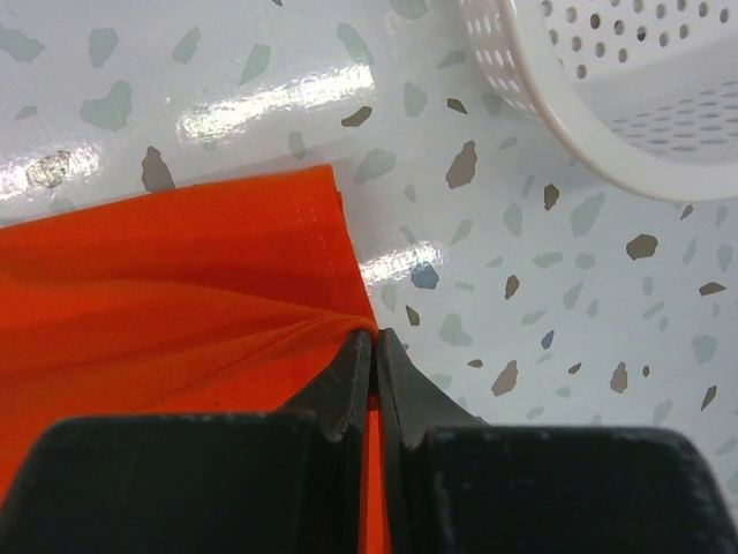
depth from camera for the point at (89, 396)
In millimeters, please. A rough figure will do. Say it as you would aloud. Two hundred sixteen millimetres.
is the camera less than 380 millimetres away from the point at (97, 64) Yes.
Give me the depth of the point at (635, 301). In millimeters, please. A rough figure will do. Say it as you would aloud. Two hundred fifty-four millimetres.
Find which of the point at (420, 420) and the point at (541, 249) lies farther from the camera. The point at (541, 249).
Is the point at (656, 114) at less than 440 millimetres from the camera? Yes.
What distance is the point at (305, 59) from the camera at? In millimeters, please. A rough figure will do. Say it as you would aloud. One hundred eighty-five millimetres.
